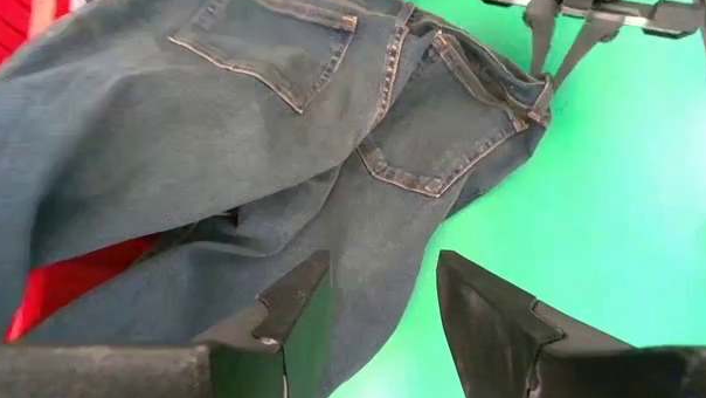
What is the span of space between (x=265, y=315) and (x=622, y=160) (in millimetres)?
451

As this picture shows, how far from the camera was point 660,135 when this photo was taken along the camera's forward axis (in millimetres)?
396

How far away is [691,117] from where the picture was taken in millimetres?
396

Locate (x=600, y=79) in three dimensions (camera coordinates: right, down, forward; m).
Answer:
(0.275, -0.133, 0.419)

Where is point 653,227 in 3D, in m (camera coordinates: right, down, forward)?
(0.304, 0.029, 0.379)

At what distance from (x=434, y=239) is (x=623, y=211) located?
0.639ft

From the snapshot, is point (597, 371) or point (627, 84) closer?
point (597, 371)

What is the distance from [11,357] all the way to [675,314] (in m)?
0.481

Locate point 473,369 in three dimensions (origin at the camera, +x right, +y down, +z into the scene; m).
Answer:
(0.026, 0.037, 0.082)

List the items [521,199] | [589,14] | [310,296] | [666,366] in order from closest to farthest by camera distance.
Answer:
1. [666,366]
2. [310,296]
3. [589,14]
4. [521,199]

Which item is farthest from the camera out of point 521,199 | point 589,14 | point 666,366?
point 521,199

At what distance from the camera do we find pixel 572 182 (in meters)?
0.401

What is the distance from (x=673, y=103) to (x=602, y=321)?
9.62 inches

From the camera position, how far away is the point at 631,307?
0.367 meters

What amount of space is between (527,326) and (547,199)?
383 mm

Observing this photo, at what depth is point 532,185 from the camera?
0.406 metres

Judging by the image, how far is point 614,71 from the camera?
41.8cm

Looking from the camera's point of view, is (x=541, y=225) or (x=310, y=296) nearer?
(x=310, y=296)

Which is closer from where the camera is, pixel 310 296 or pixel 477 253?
pixel 310 296

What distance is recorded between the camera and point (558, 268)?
38.5 centimetres

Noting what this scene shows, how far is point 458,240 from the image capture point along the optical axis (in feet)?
1.334

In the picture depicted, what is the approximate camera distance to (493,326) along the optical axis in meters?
0.072

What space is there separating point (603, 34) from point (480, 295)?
1.013 ft
